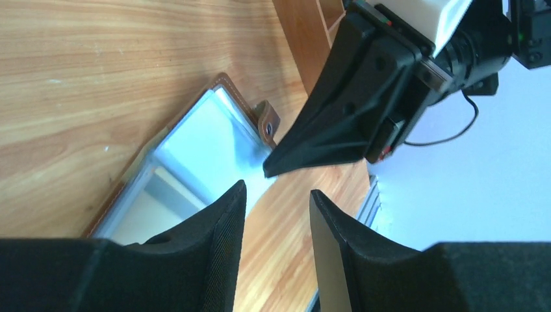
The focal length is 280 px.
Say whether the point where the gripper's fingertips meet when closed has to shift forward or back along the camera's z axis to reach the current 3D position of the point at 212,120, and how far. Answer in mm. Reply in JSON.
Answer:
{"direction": "forward", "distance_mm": 42}

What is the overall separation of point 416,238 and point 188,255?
0.733 metres

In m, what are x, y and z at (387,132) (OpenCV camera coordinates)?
(0.073, -0.018, 0.191)

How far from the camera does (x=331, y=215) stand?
0.341ft

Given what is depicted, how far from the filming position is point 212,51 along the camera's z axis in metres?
0.231

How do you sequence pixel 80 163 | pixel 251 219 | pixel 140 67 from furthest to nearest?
pixel 251 219 → pixel 140 67 → pixel 80 163

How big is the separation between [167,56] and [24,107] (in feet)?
0.298

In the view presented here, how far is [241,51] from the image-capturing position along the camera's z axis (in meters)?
0.263

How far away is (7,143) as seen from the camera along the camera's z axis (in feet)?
0.402

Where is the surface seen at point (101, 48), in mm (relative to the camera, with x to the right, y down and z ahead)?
(-102, -63, 157)

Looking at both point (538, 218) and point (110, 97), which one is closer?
point (110, 97)

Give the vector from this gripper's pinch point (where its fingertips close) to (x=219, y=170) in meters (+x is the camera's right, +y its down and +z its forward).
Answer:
(-0.043, -0.010, 0.055)

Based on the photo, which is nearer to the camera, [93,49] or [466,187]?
[93,49]

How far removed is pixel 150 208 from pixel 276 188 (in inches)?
6.08

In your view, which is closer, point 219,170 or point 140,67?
point 140,67

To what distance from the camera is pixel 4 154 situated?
12.2 centimetres

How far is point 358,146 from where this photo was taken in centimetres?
22.0

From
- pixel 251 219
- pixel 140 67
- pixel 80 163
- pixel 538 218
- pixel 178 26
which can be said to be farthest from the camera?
pixel 538 218

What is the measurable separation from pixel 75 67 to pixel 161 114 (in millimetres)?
54

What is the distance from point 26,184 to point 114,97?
0.203 ft

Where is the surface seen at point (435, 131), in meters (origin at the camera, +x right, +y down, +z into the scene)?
(0.312, -0.055, 0.561)

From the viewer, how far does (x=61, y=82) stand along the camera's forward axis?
0.140m

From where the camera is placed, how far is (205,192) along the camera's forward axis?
0.199 meters

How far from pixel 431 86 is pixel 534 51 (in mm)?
84

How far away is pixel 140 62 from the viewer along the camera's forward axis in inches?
6.98

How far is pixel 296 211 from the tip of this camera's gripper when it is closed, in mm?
189

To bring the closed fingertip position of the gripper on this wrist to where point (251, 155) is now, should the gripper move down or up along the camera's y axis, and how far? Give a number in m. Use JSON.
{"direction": "up", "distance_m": 0.021}
